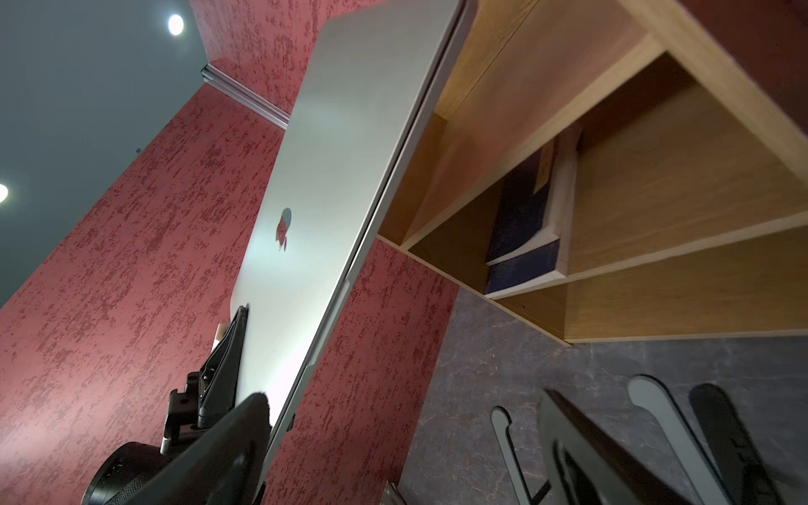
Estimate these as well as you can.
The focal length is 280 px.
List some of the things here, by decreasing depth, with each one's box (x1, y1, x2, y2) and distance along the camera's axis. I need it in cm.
1. grey plastic handle: [491, 407, 531, 505], 36.6 cm
2. grey plastic handle: [627, 375, 731, 505], 24.0 cm

